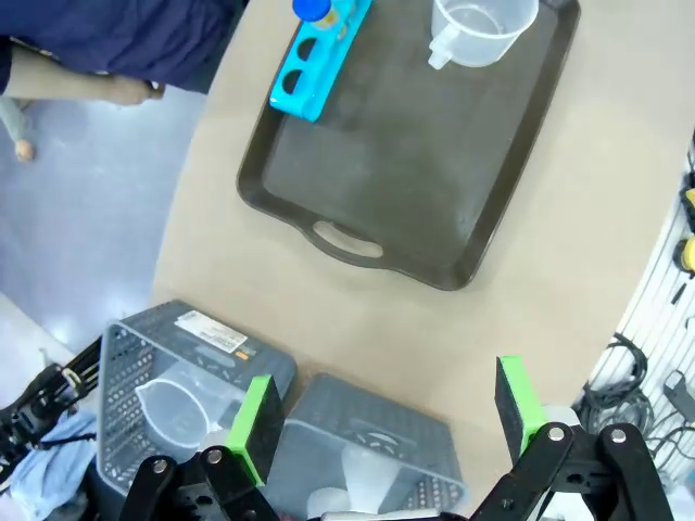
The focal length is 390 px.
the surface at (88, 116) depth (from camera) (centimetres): 142.5
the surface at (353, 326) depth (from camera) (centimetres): 47.8
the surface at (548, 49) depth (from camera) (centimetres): 36.5
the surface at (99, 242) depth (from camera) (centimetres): 155.2
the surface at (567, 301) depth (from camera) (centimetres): 43.2
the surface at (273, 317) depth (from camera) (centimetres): 49.1
